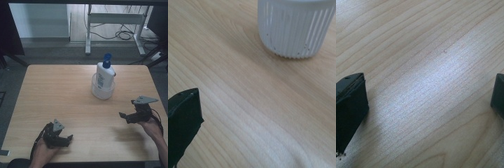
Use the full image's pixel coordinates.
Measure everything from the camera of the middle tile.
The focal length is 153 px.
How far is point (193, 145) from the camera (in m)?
0.157
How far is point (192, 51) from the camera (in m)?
0.242
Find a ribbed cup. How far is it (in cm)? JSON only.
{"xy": [296, 29], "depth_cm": 18.7}
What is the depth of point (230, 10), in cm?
31.5
